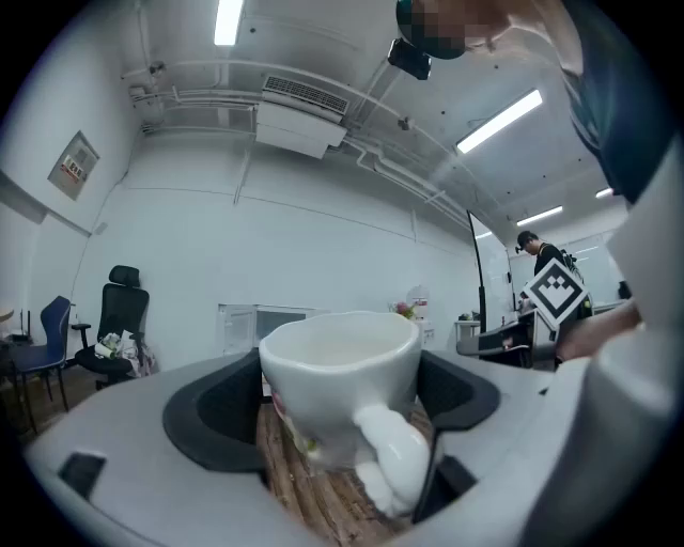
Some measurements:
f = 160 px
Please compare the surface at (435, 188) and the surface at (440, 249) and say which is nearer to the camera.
surface at (435, 188)
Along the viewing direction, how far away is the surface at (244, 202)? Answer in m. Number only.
1.61
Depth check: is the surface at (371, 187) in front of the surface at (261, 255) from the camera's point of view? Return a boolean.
false
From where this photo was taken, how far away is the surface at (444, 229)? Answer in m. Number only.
3.12
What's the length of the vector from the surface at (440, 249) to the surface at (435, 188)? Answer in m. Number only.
1.24
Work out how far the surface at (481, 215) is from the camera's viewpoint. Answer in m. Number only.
3.34
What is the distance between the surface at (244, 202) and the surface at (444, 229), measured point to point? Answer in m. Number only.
3.69
